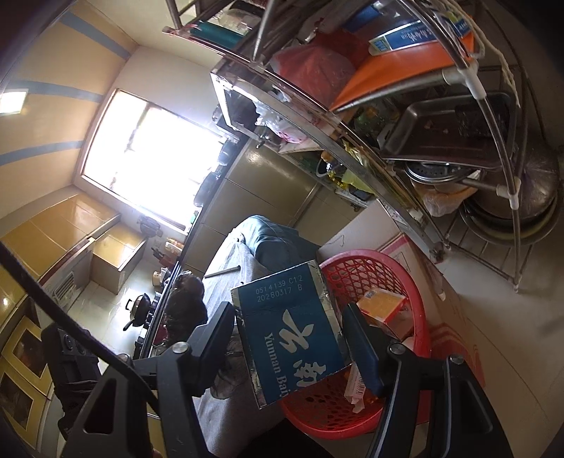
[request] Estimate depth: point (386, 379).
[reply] 64 mm
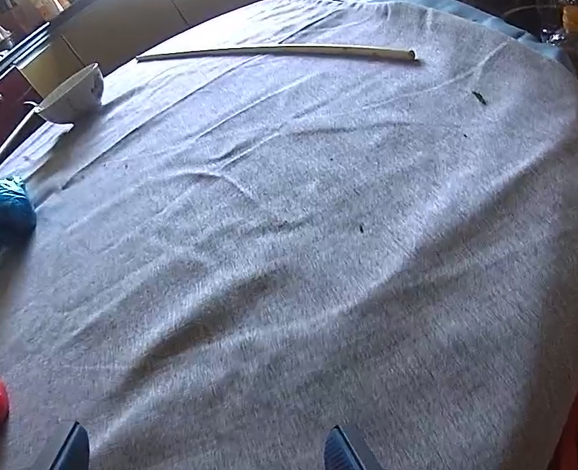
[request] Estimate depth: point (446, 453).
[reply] 122 mm
